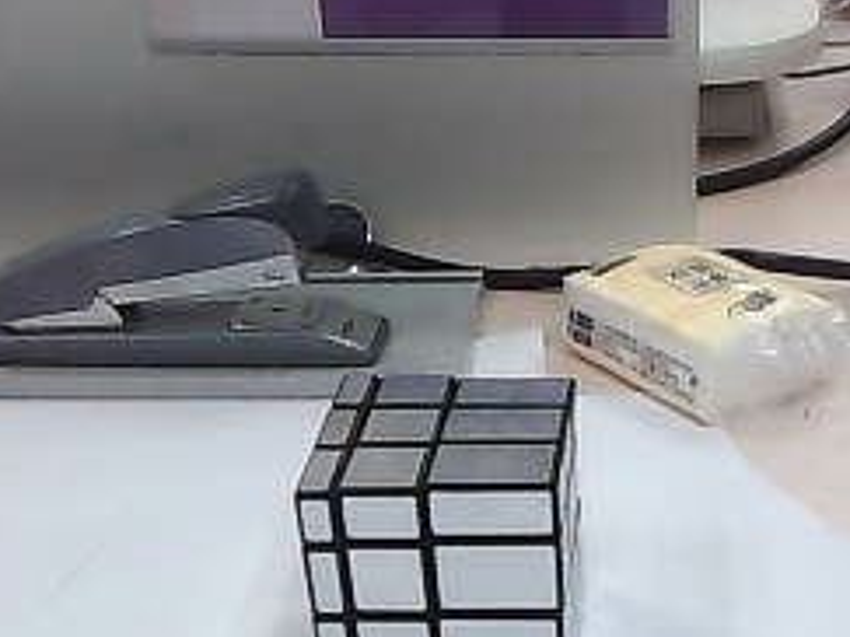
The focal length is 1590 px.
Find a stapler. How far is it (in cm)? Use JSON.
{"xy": [141, 288], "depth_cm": 51.4}
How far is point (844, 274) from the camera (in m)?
0.567
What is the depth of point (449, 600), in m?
0.349
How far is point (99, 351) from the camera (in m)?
0.520
